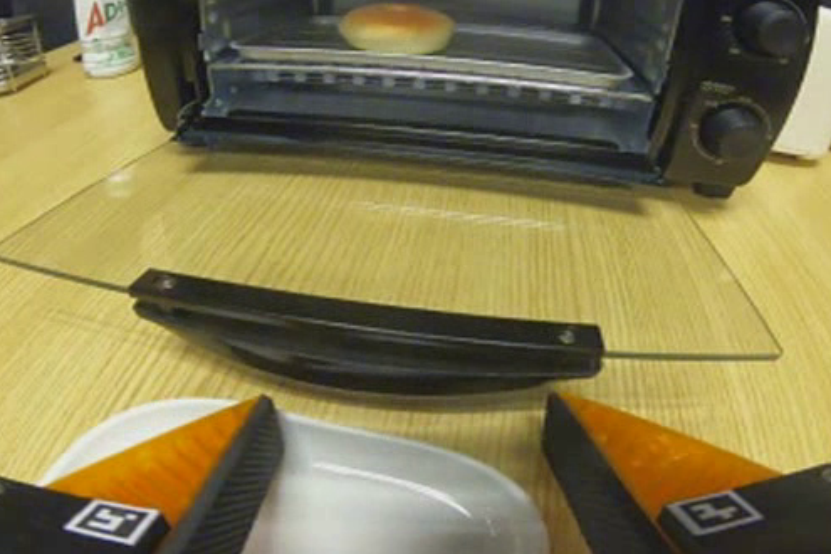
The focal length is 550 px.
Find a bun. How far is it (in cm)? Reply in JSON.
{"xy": [388, 27], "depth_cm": 33.0}
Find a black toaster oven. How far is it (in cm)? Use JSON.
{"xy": [613, 69], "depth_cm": 30.5}
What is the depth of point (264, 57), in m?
0.34
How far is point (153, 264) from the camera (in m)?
0.26
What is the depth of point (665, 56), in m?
0.25
